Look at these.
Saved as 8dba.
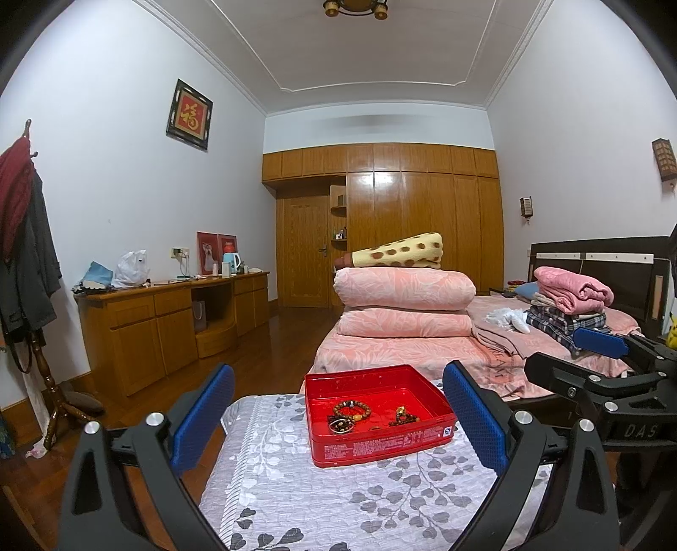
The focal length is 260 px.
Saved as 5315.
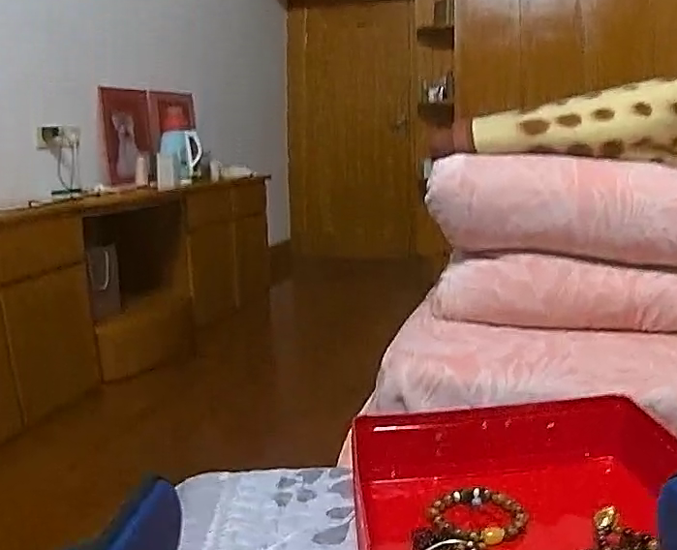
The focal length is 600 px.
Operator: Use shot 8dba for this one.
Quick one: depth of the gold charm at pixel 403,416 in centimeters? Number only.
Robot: 44.2
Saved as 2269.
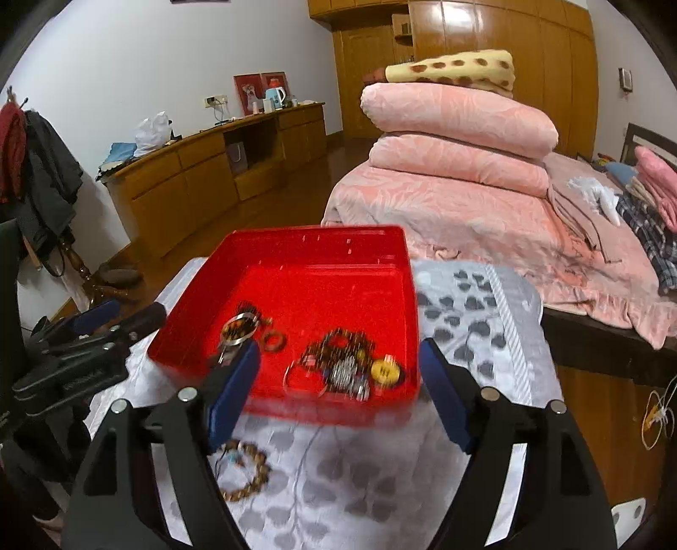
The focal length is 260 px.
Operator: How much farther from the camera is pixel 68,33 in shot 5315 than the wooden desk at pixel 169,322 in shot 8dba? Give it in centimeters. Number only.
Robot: 68.2
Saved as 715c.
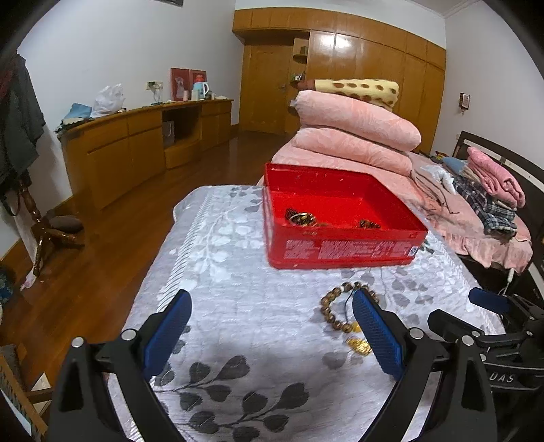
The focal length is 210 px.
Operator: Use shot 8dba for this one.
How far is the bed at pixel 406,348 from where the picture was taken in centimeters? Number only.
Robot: 102.7
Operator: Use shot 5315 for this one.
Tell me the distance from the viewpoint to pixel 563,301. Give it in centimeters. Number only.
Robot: 98.8
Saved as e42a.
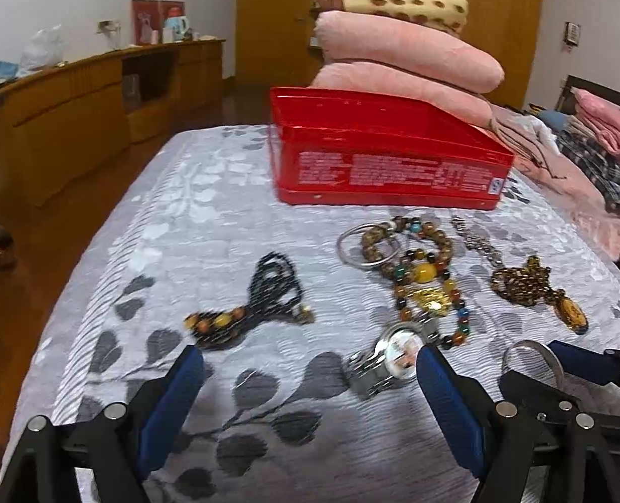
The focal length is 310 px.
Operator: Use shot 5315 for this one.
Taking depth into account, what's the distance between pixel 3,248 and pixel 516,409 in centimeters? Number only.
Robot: 145.6
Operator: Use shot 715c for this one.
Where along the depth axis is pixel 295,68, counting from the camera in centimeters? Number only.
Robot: 269.9
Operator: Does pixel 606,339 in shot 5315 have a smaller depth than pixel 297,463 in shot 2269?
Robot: No.
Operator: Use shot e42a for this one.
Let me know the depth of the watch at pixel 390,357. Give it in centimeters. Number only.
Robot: 12.8
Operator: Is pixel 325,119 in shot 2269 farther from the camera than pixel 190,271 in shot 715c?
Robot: Yes.
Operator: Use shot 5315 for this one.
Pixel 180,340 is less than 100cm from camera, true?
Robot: No.
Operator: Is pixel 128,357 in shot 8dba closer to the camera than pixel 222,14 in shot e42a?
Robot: Yes.
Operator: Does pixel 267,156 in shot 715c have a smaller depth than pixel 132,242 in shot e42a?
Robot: No.
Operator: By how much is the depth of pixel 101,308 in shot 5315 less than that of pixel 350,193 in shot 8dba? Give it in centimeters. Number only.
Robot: 151.9
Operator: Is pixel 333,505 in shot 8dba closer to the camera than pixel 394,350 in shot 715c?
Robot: No.
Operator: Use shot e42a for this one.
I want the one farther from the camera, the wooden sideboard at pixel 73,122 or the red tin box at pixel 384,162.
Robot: wooden sideboard
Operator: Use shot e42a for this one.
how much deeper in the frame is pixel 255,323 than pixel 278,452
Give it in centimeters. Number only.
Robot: 5.0
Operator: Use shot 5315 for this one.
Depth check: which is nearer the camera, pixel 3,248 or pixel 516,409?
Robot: pixel 516,409
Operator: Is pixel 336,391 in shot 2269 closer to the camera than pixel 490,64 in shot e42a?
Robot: Yes.
